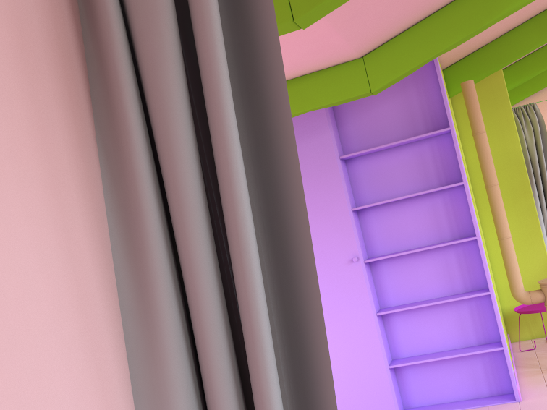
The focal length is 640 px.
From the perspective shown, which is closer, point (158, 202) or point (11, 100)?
point (11, 100)

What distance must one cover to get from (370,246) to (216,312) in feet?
15.9

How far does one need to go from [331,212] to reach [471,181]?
8.25 ft

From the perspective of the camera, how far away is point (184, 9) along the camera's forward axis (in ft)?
4.00

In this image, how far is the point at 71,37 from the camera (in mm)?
1157

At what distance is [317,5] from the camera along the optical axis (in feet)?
9.12

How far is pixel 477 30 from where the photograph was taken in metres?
4.50

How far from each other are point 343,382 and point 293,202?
16.0ft

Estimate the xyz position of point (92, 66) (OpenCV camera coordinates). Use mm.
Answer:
(-328, -252, 1182)

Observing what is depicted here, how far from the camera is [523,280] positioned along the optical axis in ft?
23.7

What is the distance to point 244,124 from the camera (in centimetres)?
117

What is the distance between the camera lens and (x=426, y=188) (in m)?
5.63

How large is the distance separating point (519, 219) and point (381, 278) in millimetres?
2386

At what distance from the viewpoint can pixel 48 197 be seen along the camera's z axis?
989 millimetres

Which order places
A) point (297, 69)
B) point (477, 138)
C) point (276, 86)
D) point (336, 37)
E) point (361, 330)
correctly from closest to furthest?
point (276, 86), point (336, 37), point (297, 69), point (361, 330), point (477, 138)

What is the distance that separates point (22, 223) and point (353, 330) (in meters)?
4.91

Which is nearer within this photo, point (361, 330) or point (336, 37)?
point (336, 37)

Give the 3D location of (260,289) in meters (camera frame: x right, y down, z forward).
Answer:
(-0.02, 0.13, 1.01)

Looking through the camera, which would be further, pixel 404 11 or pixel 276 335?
pixel 404 11

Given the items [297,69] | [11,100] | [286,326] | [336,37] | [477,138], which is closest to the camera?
[11,100]

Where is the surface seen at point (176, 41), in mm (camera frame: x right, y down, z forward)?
(-158, -268, 1065)

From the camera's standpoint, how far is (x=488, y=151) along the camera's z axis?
5.96 meters

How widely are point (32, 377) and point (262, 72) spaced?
598mm
